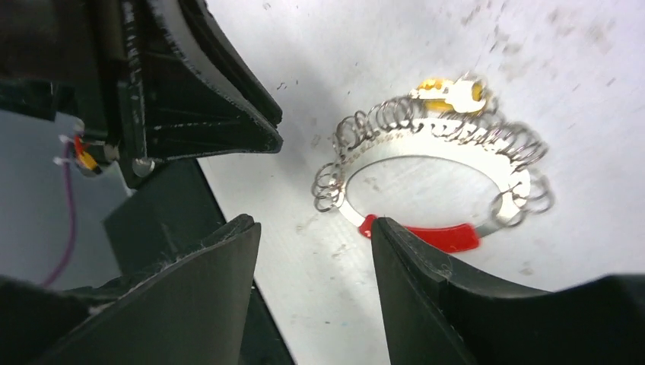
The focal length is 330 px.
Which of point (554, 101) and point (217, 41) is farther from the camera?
point (554, 101)

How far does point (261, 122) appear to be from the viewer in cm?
19.4

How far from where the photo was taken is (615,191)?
0.19 m

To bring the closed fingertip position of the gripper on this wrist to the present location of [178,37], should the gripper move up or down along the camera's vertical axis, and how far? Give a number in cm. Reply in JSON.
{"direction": "up", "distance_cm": 8.0}

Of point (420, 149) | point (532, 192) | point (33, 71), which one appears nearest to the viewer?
point (33, 71)

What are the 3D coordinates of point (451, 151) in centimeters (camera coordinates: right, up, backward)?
(9.2, 2.1, -23.0)

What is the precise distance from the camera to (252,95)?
21.0 centimetres

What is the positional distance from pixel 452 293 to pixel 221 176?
269 mm

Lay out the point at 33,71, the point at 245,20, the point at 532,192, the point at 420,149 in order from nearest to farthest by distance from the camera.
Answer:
1. the point at 33,71
2. the point at 532,192
3. the point at 420,149
4. the point at 245,20

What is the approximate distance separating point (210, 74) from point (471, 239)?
0.19m

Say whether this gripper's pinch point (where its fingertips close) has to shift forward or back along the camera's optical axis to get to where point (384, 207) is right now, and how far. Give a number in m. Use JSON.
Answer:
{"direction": "forward", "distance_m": 0.095}

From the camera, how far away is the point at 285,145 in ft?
0.93

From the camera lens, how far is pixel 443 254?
0.318 ft

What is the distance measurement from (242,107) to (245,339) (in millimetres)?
199

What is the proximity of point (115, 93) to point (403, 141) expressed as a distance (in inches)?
7.15

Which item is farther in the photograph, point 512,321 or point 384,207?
point 384,207

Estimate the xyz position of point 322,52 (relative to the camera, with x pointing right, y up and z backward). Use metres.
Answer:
(0.002, 0.109, -0.279)

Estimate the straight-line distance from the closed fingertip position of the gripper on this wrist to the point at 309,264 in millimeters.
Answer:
122

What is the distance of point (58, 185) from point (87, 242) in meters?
0.09

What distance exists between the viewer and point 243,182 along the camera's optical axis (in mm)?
295

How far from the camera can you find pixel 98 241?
14.05 inches

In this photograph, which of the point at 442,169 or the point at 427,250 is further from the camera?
the point at 442,169

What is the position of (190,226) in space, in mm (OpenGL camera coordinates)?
(-122, -42, -311)

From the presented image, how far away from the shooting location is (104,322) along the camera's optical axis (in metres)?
0.05

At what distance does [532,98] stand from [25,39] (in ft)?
0.89

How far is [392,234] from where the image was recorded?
0.11m

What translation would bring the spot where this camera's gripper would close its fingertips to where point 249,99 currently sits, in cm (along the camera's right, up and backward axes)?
(-4.2, 7.1, -6.2)
